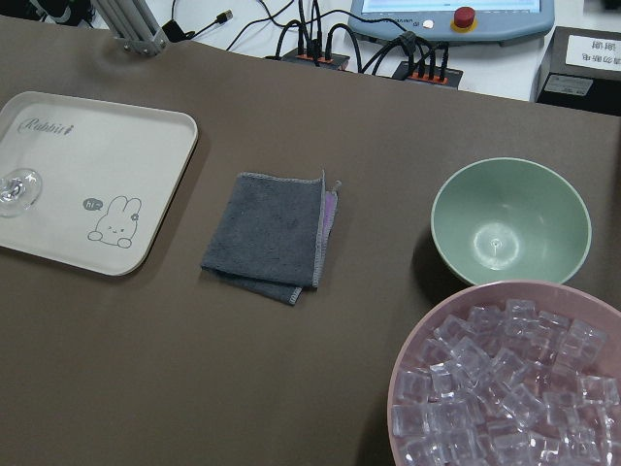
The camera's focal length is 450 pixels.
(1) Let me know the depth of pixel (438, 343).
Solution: Looks like 35.5 cm.
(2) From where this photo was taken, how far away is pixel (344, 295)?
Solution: I'd say 45.5 cm.
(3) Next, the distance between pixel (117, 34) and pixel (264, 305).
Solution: Around 44.2 cm.
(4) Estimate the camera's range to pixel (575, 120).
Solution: Looks like 49.1 cm.
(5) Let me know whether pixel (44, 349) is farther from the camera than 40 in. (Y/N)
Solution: N.
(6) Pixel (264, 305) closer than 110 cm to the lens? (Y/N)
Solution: Y.
